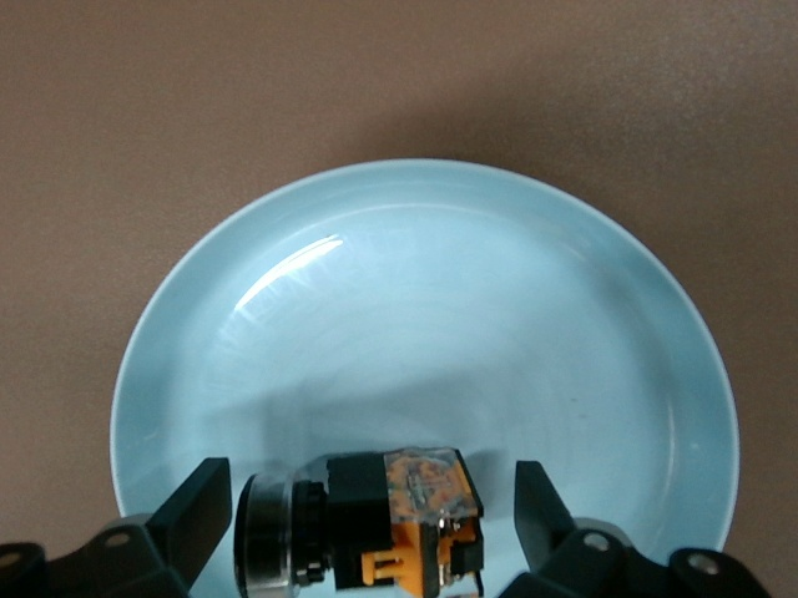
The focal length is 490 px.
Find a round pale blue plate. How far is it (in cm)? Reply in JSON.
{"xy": [383, 305], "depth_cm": 14.9}
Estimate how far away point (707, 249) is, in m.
0.148
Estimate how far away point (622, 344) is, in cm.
14.6
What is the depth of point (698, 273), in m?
0.149
